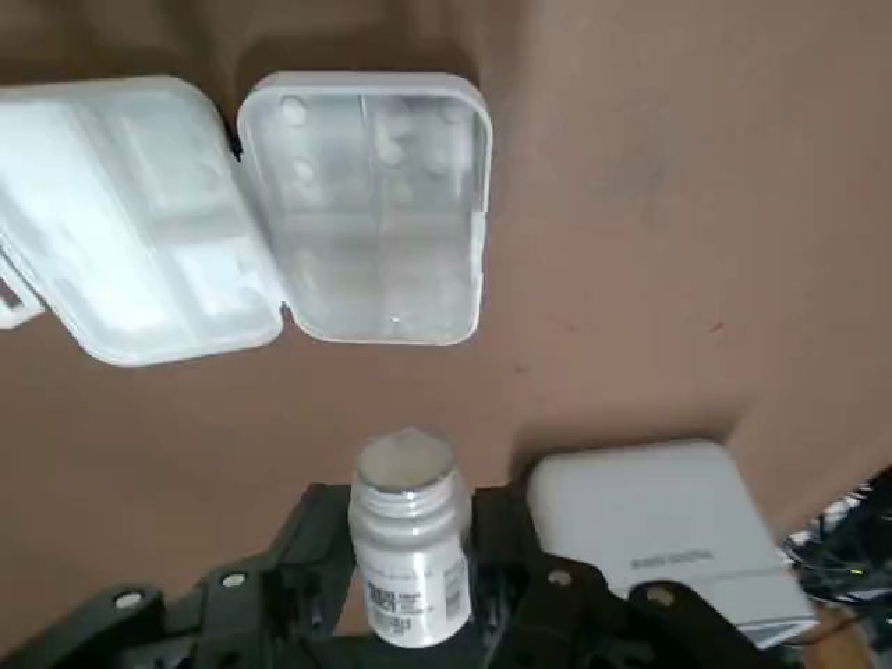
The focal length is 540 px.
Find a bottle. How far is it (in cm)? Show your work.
Position in the image: (410, 501)
Opposite edges: (351, 537), (467, 537)
Apparent size = 467 - 351 = 116 px
Real size ~ 2.7 cm
Distance from the camera = focal length * real size / apparent size = 540 * 2.7 / 116 = 12.6 cm
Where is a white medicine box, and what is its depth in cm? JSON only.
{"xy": [169, 247], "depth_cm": 18.6}
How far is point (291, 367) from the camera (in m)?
0.269
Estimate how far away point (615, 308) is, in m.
0.259
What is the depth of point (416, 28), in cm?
15.4
